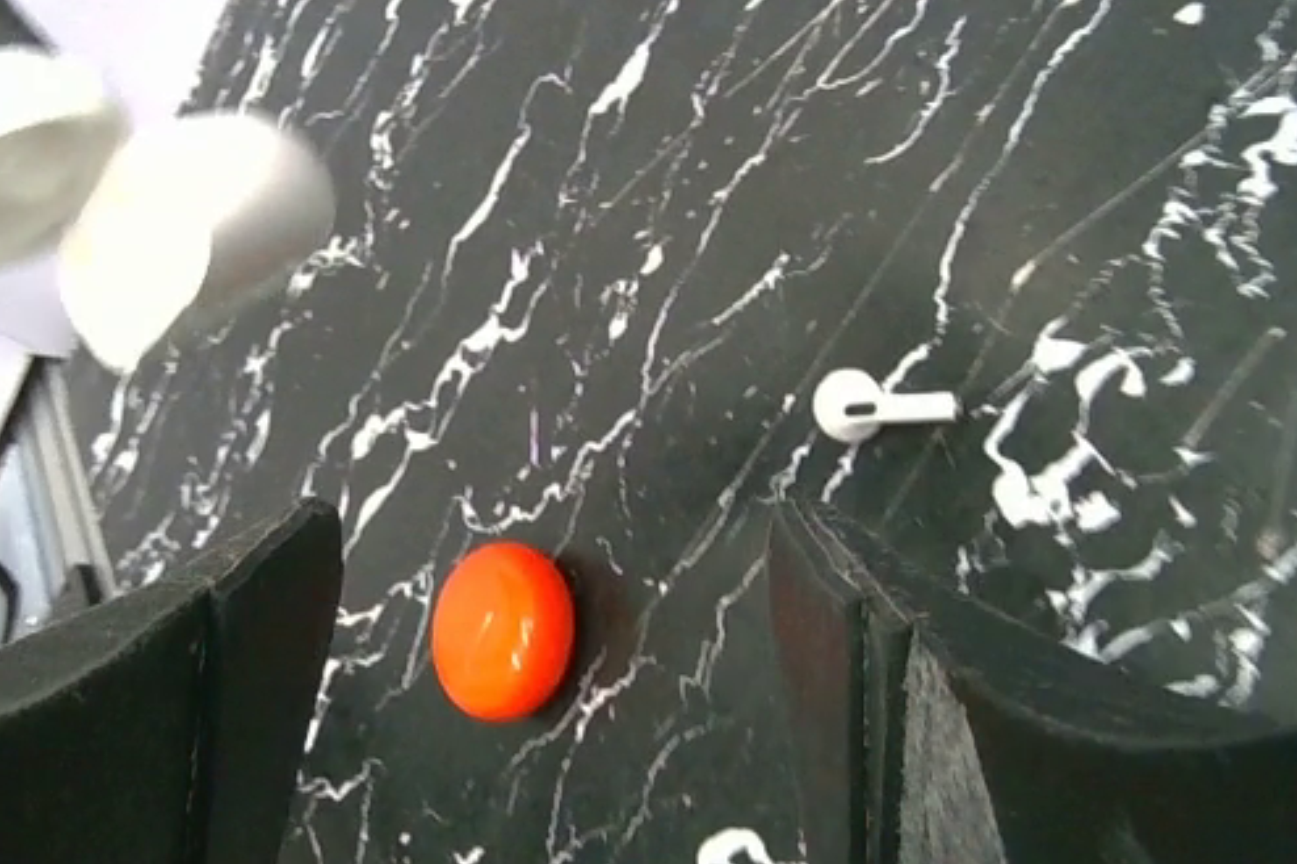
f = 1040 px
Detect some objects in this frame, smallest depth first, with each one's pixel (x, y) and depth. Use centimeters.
- small white plastic part: [849, 405]; 23.0 cm
- red ball: [502, 631]; 28.0 cm

